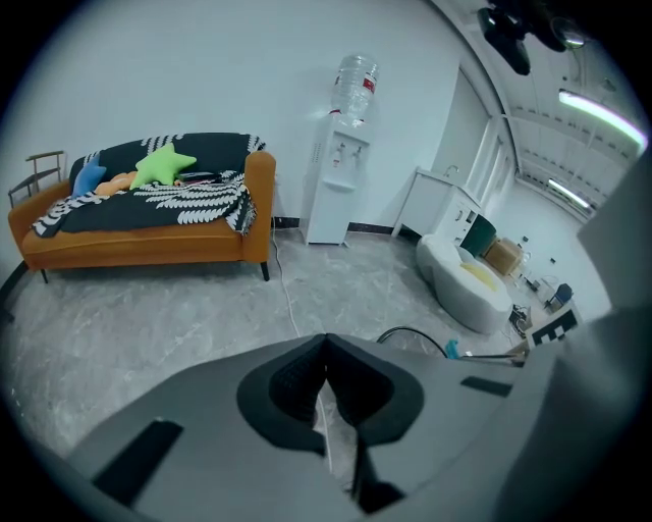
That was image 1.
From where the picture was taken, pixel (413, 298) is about 844 mm away.
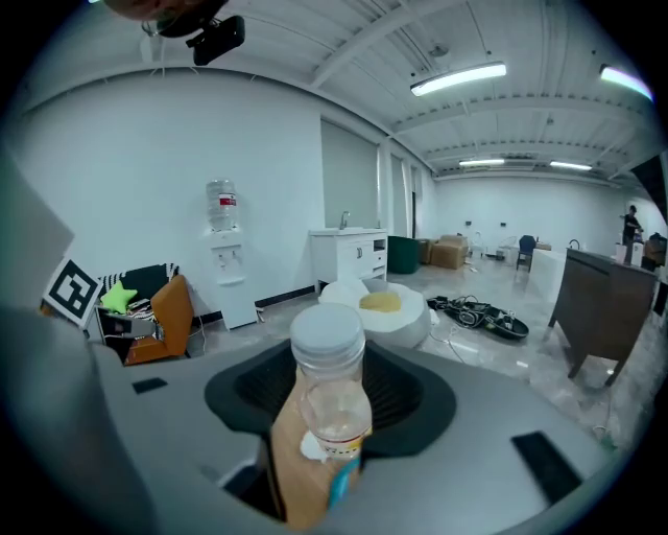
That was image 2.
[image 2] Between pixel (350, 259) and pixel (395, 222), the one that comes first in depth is pixel (350, 259).
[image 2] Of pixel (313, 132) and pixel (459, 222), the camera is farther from pixel (459, 222).
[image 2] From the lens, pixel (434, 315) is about 1264 mm away.
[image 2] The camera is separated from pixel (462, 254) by 2836 mm.
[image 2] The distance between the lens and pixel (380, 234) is 2013 mm.
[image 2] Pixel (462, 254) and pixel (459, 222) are 2186 mm apart.
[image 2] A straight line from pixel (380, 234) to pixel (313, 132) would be 1603 mm long.
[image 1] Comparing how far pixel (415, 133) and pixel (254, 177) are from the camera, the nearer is pixel (254, 177).
